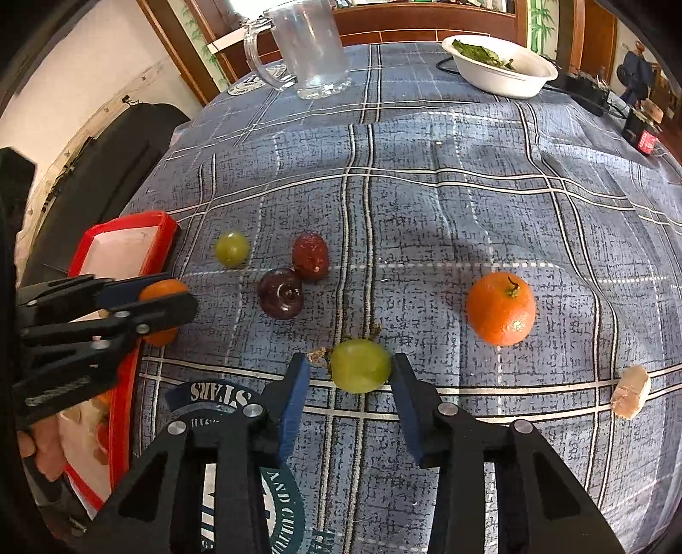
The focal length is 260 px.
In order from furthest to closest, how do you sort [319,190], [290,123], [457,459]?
1. [290,123]
2. [319,190]
3. [457,459]

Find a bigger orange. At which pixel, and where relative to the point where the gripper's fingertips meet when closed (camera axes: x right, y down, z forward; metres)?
(501, 308), offset (0.066, -0.030, -0.029)

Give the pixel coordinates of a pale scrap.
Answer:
[630,391]

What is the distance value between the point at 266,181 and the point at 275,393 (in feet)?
0.609

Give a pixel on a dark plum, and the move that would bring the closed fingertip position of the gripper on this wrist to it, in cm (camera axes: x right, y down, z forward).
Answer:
(281, 293), offset (-3.6, -3.6, 0.7)

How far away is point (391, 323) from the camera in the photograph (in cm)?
13.5

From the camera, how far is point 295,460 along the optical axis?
4.59 inches

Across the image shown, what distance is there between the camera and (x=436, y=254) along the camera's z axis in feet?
0.473

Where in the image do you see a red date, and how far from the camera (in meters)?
[309, 255], 0.147 meters

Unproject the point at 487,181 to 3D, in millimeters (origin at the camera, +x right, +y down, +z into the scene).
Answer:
(102, -82, 159)

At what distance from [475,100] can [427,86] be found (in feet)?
0.213

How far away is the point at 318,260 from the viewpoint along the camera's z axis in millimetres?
146

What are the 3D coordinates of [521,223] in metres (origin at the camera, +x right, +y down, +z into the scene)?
(0.114, -0.045, 0.140)

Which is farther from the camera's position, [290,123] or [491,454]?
[290,123]

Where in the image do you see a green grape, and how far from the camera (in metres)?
[360, 370], 0.111 metres

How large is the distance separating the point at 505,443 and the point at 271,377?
0.393 ft

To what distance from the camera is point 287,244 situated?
0.174m

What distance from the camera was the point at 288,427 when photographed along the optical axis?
7.6 centimetres

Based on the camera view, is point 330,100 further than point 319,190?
Yes

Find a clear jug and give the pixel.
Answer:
[315, 46]

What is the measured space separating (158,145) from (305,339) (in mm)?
1187

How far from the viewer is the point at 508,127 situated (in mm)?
163

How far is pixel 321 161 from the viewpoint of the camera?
0.204 metres
